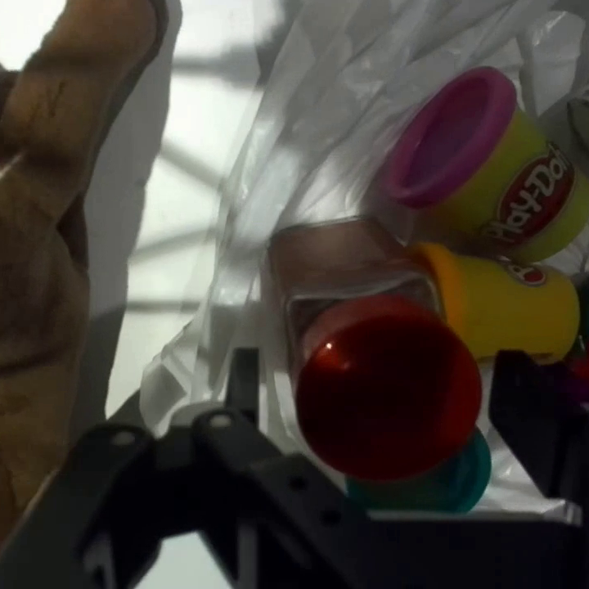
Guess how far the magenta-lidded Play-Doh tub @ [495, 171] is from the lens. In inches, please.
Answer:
7.2 inches.
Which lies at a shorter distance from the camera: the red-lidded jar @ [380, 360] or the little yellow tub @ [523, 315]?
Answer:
The red-lidded jar.
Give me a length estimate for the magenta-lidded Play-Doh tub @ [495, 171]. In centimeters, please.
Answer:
6.8 centimeters.
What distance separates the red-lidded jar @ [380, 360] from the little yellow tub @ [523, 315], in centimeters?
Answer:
8.6 centimeters.
